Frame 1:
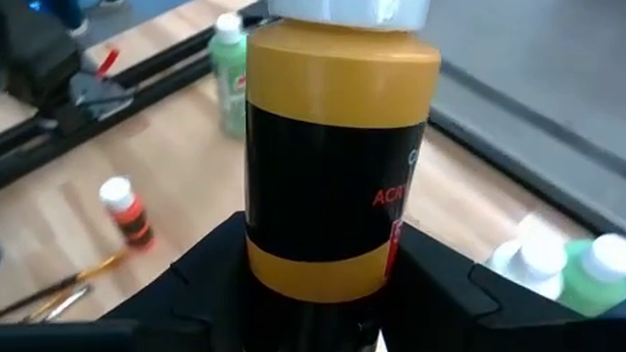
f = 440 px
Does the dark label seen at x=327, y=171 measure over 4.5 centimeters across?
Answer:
nope
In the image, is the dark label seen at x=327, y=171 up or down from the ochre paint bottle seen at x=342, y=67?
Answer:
down
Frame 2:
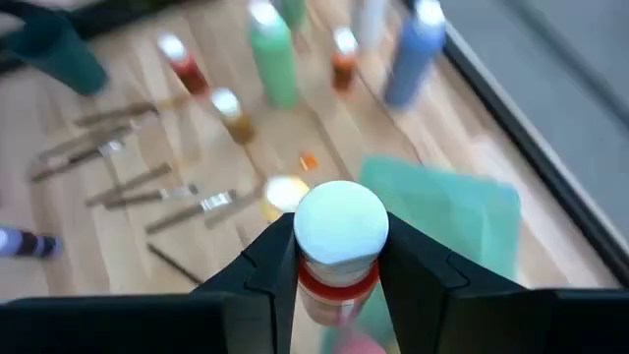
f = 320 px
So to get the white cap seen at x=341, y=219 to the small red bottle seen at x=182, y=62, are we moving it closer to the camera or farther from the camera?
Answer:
farther
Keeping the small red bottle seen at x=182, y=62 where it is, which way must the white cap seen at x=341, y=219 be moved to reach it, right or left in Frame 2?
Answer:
left
